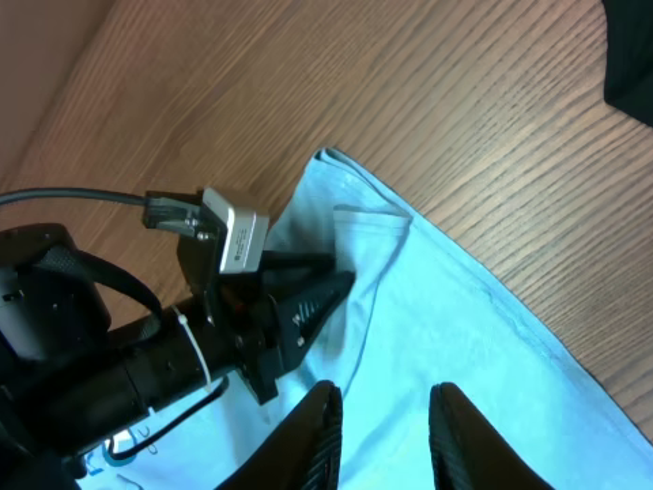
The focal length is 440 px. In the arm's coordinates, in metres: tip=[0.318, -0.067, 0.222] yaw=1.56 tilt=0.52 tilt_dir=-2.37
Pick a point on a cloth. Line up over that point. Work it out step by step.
Cloth: pixel (431, 325)
Spot straight below the gripper: (507, 272)
Error right in the picture ≈ -0.055 m
Error up in the picture ≈ -0.043 m
Picture right, in the arm's axes = (cos(yaw), sin(yaw)) = (cos(1.56), sin(1.56)) = (0.011, 1.000)
Picture up, in the arm's axes = (-sin(yaw), cos(yaw)) = (-1.000, 0.011)
Move = error right × picture right + error up × picture up = -0.055 × (0.011, 1.000) + (-0.043) × (-1.000, 0.011) = (0.042, -0.055) m
New position = tip + move = (0.318, -0.067) + (0.042, -0.055) = (0.360, -0.122) m
Length of the move = √(0.042² + (-0.055)²) = 0.069 m
Already lined up (within 0.02 m)? 0.069 ≥ 0.02, so no
